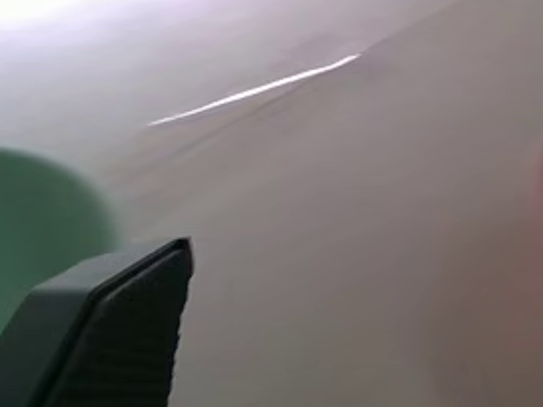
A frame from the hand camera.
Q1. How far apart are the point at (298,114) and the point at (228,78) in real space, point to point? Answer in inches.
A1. 2.0 in

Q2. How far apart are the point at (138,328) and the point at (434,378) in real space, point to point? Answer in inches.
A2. 6.2 in

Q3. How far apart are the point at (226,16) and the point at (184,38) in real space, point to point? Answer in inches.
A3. 1.1 in

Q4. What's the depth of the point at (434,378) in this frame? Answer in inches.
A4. 8.9 in

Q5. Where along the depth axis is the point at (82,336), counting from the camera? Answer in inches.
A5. 3.0 in

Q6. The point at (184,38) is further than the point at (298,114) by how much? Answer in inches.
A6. 2.9 in

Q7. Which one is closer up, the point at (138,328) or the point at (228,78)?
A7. The point at (138,328)

